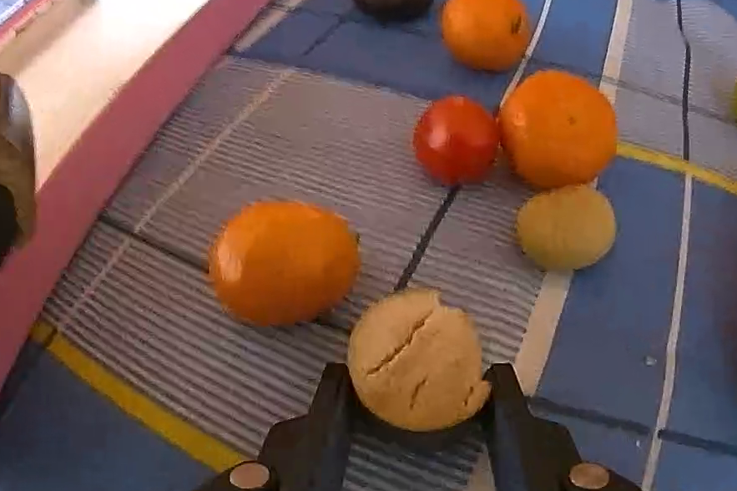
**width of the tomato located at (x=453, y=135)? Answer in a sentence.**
Side to side, the width of the tomato located at (x=453, y=135) is about 0.027 m.

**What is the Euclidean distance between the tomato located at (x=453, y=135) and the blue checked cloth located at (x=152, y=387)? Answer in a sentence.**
The straight-line distance between the tomato located at (x=453, y=135) and the blue checked cloth located at (x=152, y=387) is 0.118 m.

